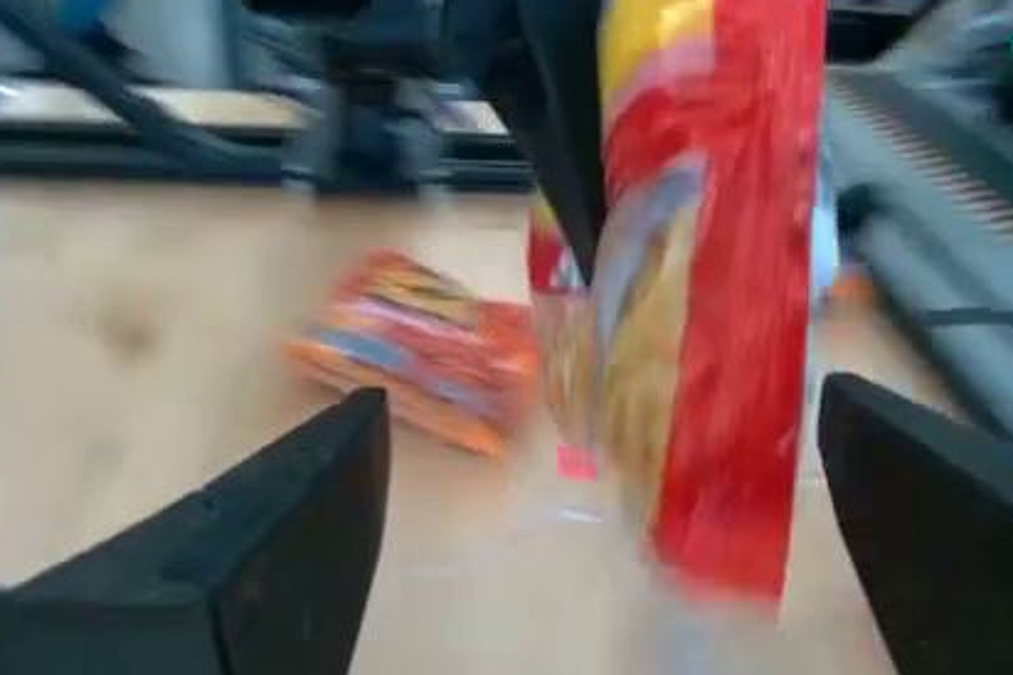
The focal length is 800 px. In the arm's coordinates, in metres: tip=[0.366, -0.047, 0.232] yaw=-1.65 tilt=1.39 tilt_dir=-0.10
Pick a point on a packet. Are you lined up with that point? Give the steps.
Packet: pixel (716, 222)
Where the gripper would land if lowered vertically: below the picture
Offset right in the picture ~ 0.014 m
Offset up in the picture ~ 0.014 m
Picture right, in the arm's axes = (cos(yaw), sin(yaw)) = (cos(-1.65), sin(-1.65)) = (-0.079, -0.997)
Picture up, in the arm's axes = (-sin(yaw), cos(yaw)) = (0.997, -0.079)
Move = offset right * picture right + offset up * picture up = 0.014 * (-0.079, -0.997) + 0.014 * (0.997, -0.079) = (0.013, -0.015) m
Target = tip + move = (0.366, -0.047) + (0.013, -0.015) = (0.379, -0.062) m
Distance to move = sqrt(0.013**2 + (-0.015)**2) = 0.01985 m
Lined up (within 0.02 m)? 0.01985 < 0.02, so yes
